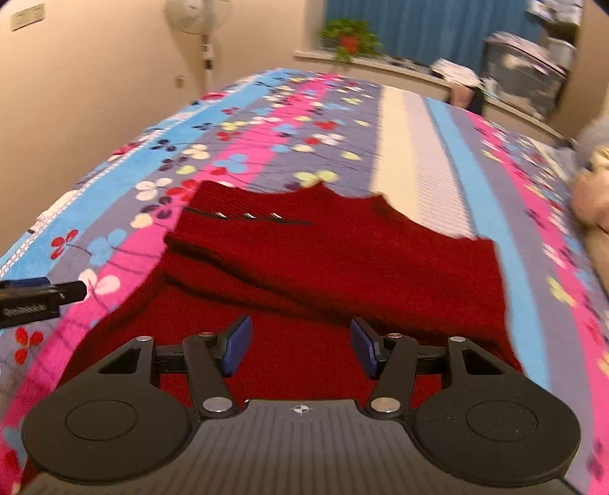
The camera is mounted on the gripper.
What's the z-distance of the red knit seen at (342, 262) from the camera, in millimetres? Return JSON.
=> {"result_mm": 318}
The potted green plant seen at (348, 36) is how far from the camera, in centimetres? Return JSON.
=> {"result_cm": 152.6}
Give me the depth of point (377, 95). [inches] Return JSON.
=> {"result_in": 39.9}
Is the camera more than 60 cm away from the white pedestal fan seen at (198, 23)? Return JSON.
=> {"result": true}
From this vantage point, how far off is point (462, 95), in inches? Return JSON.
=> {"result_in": 55.2}
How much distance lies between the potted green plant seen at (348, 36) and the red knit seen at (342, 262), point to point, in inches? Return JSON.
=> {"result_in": 77.0}
